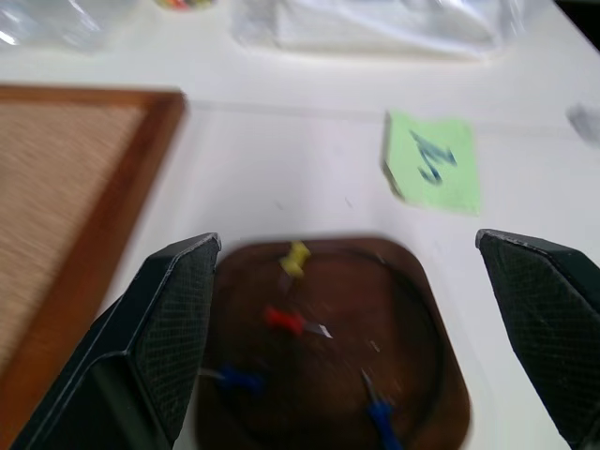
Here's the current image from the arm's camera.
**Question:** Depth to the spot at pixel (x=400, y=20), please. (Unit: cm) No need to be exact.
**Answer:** 29 cm

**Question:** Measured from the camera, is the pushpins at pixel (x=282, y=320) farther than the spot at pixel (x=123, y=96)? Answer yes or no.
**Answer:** No

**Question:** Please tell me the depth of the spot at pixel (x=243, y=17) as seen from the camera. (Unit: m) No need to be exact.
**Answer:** 0.30 m

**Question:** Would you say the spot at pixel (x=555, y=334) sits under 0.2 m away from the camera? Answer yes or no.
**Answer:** Yes

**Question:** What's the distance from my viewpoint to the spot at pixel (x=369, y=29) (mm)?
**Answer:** 289 mm

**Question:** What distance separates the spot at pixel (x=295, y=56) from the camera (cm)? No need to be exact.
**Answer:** 31 cm

